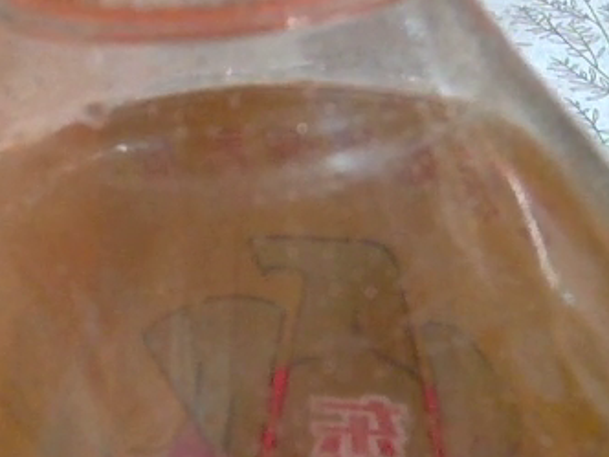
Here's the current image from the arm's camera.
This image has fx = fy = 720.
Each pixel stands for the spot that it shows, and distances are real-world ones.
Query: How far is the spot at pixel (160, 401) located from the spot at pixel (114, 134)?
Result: Going straight from the spot at pixel (160, 401) to the spot at pixel (114, 134) covers 0.130 metres.
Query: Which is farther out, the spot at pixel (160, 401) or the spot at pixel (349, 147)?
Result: Between the spot at pixel (160, 401) and the spot at pixel (349, 147), the greater distance from the camera belongs to the spot at pixel (349, 147).
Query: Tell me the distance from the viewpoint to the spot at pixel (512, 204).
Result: The z-distance from the camera to the spot at pixel (512, 204) is 0.249 metres.
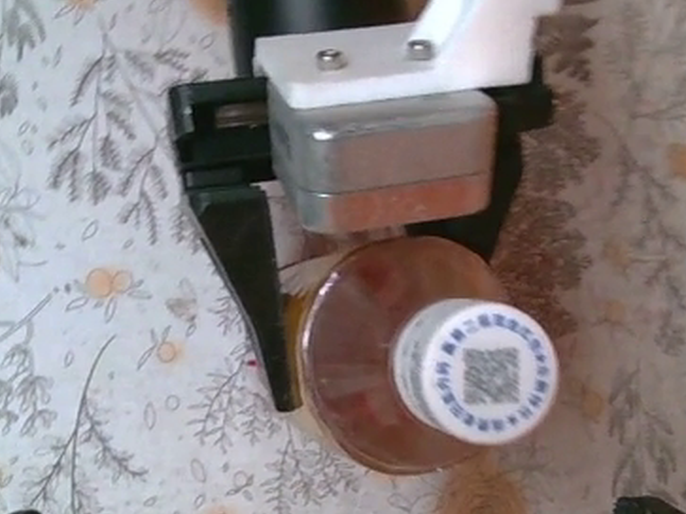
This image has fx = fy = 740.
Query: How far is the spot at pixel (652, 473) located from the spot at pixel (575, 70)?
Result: Going straight from the spot at pixel (652, 473) to the spot at pixel (575, 70) covers 0.207 metres.
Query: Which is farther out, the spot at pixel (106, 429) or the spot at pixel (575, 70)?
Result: Between the spot at pixel (106, 429) and the spot at pixel (575, 70), the greater distance from the camera belongs to the spot at pixel (575, 70).
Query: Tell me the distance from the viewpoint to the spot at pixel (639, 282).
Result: The z-distance from the camera to the spot at pixel (639, 282) is 0.375 metres.
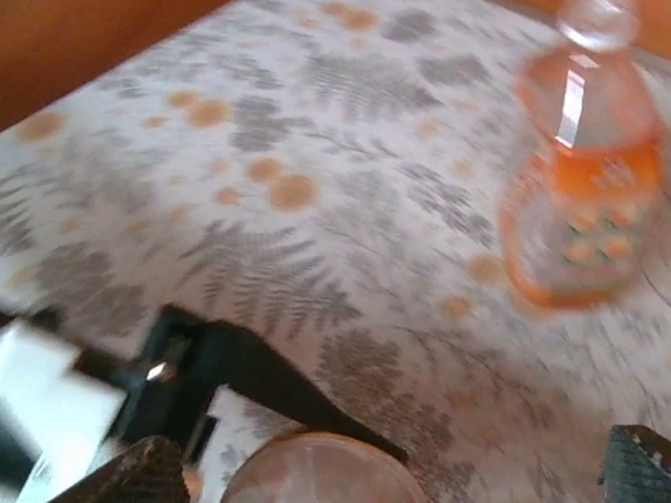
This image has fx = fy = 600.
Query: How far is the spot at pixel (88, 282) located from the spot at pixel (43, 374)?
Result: Going straight from the spot at pixel (88, 282) to the spot at pixel (43, 374) covers 0.371 metres.
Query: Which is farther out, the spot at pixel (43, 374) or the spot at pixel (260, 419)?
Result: Between the spot at pixel (43, 374) and the spot at pixel (260, 419), the greater distance from the camera belongs to the spot at pixel (260, 419).
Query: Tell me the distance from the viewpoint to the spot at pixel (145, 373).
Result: The z-distance from the camera to the spot at pixel (145, 373) is 0.146 metres.
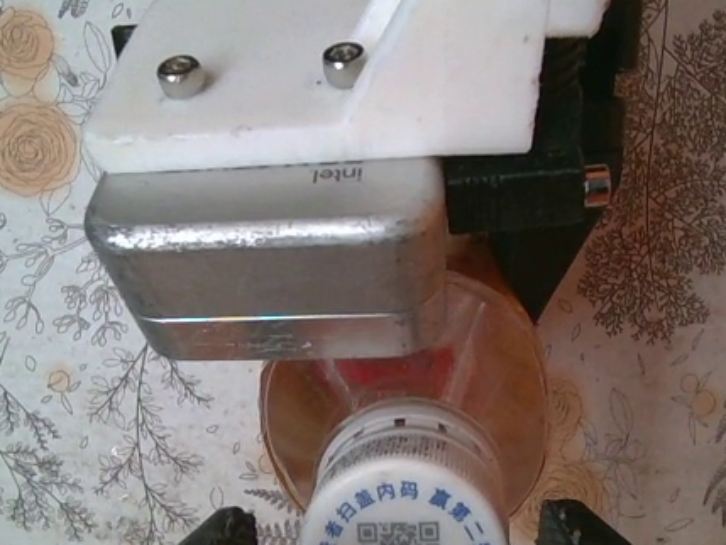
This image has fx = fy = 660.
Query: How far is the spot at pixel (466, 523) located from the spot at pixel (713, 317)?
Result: Going straight from the spot at pixel (466, 523) to the spot at pixel (713, 317) covers 0.235 metres.
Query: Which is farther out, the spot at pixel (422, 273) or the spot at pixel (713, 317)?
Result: Between the spot at pixel (422, 273) and the spot at pixel (713, 317), the greater distance from the camera belongs to the spot at pixel (713, 317).
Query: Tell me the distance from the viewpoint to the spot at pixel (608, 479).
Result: The z-distance from the camera to the spot at pixel (608, 479) is 0.279 metres.
